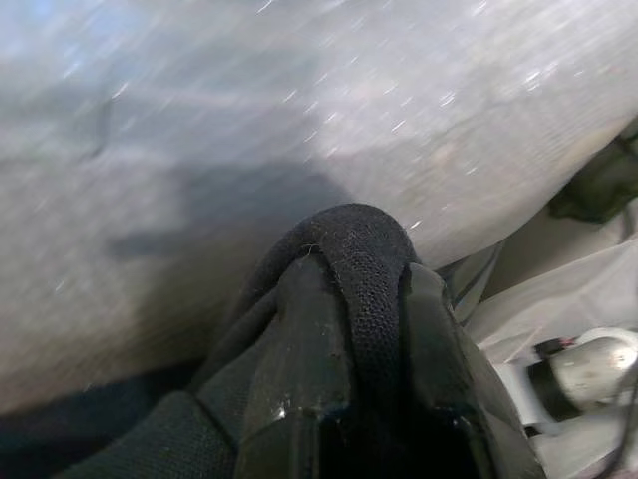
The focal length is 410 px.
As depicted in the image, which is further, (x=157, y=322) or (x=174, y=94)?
(x=157, y=322)

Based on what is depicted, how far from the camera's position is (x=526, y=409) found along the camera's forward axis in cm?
30.9

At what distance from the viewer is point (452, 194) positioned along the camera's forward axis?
0.199 metres

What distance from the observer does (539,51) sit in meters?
0.154

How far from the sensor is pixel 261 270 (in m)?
0.128

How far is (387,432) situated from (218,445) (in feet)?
0.108

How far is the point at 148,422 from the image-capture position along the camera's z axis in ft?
0.259

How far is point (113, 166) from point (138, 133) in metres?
0.012

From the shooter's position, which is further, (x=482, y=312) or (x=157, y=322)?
(x=482, y=312)

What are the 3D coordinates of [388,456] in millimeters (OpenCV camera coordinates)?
(10, 33, 60)

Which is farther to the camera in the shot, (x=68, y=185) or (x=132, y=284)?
(x=132, y=284)

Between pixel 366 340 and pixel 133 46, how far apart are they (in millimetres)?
81

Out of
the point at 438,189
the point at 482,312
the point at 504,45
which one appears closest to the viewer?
the point at 504,45

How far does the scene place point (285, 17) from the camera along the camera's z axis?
10.1cm

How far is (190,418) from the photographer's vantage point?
0.078 m

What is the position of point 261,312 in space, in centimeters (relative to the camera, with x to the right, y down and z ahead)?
(-1.7, 2.1, 11.2)

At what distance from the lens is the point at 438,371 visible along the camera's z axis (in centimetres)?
6.1

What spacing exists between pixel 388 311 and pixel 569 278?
17.87 inches

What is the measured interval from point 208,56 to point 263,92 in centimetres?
1.8

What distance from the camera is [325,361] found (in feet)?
0.202

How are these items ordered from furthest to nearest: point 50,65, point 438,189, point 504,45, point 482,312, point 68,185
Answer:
point 482,312
point 438,189
point 504,45
point 68,185
point 50,65

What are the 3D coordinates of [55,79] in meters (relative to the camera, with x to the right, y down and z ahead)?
(-0.059, -0.034, 0.088)

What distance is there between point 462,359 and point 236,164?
0.088 metres
